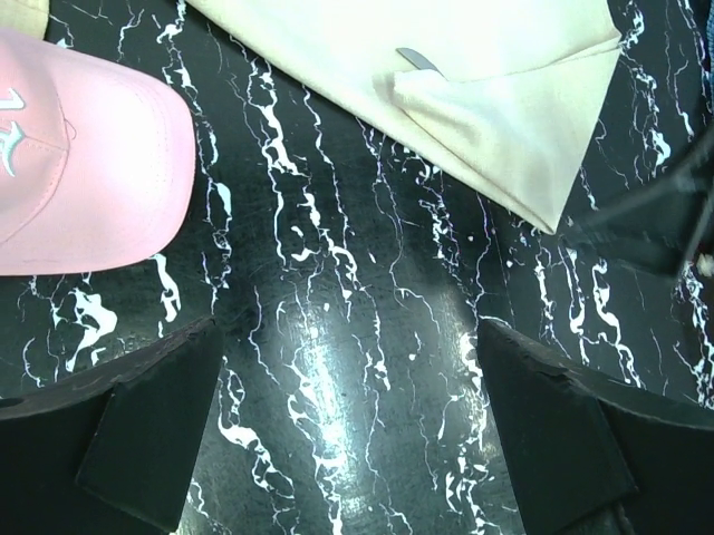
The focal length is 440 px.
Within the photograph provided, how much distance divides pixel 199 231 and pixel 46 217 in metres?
0.100

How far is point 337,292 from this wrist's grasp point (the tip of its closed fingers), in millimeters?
224

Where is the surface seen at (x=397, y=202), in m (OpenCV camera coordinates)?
(0.036, -0.063, 0.396)

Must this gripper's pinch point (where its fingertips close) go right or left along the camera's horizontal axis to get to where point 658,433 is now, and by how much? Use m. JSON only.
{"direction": "right", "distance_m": 0.046}

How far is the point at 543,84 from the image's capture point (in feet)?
1.489

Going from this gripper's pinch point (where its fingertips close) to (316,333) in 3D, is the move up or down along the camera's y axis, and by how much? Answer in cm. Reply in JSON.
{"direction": "down", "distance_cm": 3.3}

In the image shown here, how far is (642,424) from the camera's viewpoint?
0.067 metres

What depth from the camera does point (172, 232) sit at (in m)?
0.316

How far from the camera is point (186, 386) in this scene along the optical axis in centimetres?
11.4

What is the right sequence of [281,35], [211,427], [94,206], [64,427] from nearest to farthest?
[64,427] → [94,206] → [211,427] → [281,35]

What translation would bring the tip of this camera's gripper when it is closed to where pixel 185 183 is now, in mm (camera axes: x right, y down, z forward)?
(-120, -82, 156)

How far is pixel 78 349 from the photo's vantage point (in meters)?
0.310

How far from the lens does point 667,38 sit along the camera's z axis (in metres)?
0.522

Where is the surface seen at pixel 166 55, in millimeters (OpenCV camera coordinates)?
(-153, -172, 343)

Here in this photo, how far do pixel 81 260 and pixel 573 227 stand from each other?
1.141ft

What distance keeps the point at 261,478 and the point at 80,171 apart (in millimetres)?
258

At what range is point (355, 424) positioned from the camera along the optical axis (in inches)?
14.53

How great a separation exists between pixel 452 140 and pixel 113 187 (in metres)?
0.286

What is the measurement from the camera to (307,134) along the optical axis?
0.374 meters

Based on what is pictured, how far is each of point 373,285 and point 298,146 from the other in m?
0.136

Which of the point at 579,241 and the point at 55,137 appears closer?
the point at 55,137

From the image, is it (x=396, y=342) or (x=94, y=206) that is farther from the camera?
(x=396, y=342)

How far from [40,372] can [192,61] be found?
26.1 cm

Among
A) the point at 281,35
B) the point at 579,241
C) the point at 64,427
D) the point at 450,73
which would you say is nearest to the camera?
the point at 64,427

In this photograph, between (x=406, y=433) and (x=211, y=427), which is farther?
(x=406, y=433)

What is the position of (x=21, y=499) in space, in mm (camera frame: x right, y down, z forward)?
(-47, 32, 61)

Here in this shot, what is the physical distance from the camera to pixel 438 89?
389 mm
